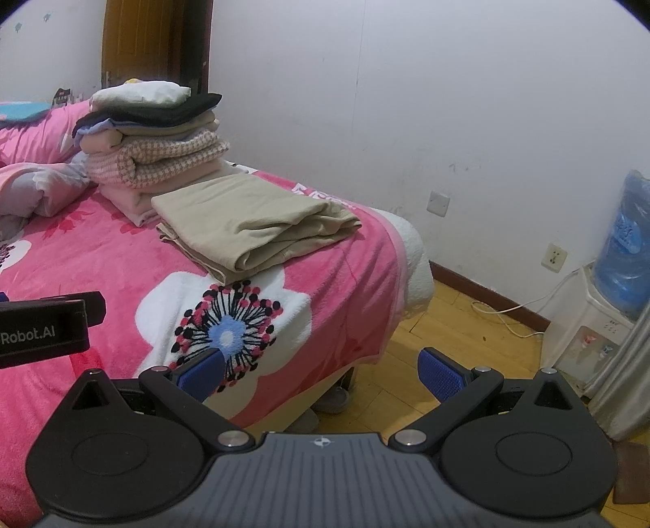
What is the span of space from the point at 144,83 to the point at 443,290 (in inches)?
53.14

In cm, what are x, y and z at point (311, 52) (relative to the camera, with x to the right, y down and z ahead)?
(-5.6, -110.2, 118.0)

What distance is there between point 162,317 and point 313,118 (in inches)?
54.43

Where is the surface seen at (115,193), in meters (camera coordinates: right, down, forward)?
(-0.390, -0.158, 0.455)

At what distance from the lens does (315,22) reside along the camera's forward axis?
3.492 feet

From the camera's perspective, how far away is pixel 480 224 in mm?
1134

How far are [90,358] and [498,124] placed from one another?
130.2 centimetres

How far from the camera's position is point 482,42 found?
75.6 cm

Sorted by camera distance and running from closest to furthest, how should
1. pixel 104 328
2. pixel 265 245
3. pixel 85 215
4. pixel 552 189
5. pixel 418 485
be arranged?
pixel 418 485
pixel 104 328
pixel 265 245
pixel 85 215
pixel 552 189

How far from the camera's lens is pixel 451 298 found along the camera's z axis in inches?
50.29

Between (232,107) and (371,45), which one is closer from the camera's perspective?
(371,45)

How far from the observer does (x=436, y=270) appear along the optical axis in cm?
134.8

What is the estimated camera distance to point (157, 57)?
1.785 metres

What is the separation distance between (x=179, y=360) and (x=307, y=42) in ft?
4.994

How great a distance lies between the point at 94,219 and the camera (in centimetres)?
45.0

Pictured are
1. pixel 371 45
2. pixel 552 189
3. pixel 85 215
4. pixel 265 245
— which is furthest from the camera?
pixel 371 45

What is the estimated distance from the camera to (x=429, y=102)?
101.9 centimetres

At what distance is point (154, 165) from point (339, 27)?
115.3 centimetres

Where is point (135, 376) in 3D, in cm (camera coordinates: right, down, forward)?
(-18.6, 9.8, 24.7)

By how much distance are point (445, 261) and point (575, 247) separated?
61.5 cm

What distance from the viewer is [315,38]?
112.0 cm

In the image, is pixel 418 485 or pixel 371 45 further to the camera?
pixel 371 45

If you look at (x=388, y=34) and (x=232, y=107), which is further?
(x=232, y=107)
